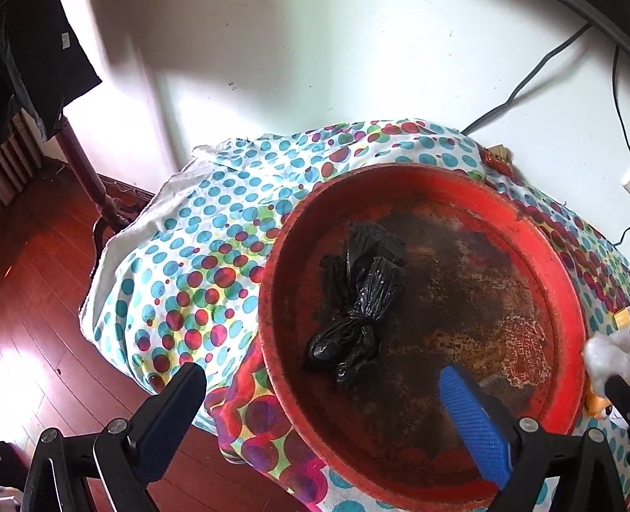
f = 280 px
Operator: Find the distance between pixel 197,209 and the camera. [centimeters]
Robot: Pixel 197,209 sits about 47.4 centimeters away.
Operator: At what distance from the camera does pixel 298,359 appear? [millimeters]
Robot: 196 millimeters or so.
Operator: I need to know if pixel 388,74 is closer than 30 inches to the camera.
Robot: yes
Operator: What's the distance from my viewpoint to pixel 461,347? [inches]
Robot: Somewhere near 8.3 inches.
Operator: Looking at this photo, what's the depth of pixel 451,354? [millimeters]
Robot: It's 208 millimeters away.
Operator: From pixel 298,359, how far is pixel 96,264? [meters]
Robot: 0.994 meters
